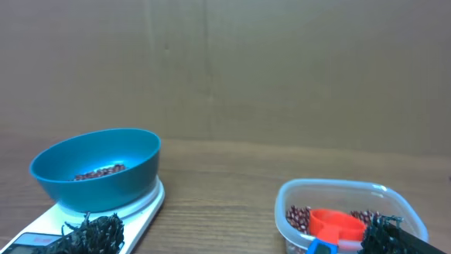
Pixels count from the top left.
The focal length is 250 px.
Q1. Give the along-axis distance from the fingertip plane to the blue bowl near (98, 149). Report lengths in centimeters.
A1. about 31.2 centimeters

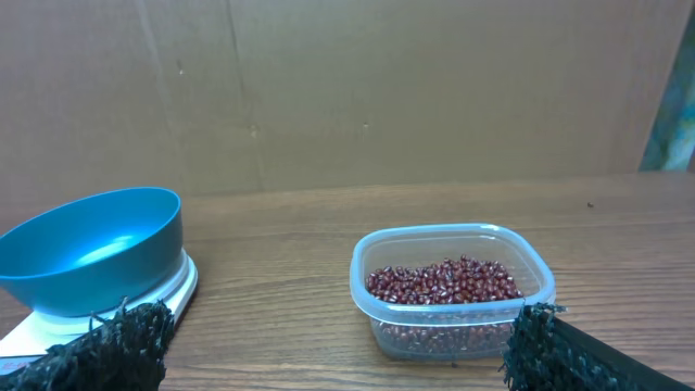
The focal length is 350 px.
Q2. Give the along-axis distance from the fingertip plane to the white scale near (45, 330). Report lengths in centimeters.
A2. about 17.1 centimeters

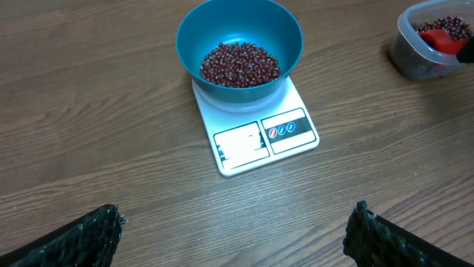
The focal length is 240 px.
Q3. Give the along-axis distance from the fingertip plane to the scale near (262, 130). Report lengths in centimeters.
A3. about 24.6 centimeters

